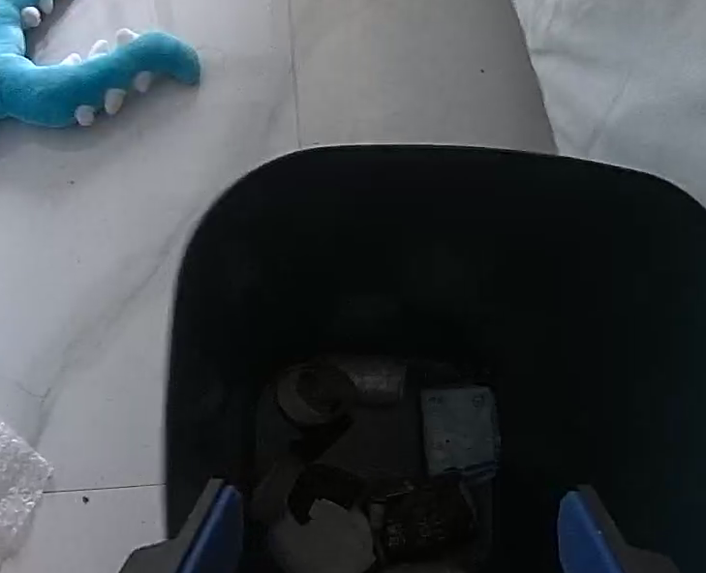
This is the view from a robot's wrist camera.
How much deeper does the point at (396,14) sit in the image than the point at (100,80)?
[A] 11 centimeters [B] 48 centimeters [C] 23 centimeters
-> A
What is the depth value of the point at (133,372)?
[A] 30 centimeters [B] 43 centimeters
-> B
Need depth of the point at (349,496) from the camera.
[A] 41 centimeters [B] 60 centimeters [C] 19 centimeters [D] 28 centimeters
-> A
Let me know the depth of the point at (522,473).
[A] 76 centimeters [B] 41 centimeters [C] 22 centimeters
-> B
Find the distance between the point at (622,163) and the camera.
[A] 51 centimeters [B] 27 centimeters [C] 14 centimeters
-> B
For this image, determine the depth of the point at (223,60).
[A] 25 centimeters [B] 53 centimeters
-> B
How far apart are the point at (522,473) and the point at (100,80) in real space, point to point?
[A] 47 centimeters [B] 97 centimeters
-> A
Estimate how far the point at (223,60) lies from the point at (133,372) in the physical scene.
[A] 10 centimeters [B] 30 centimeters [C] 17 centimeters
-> B
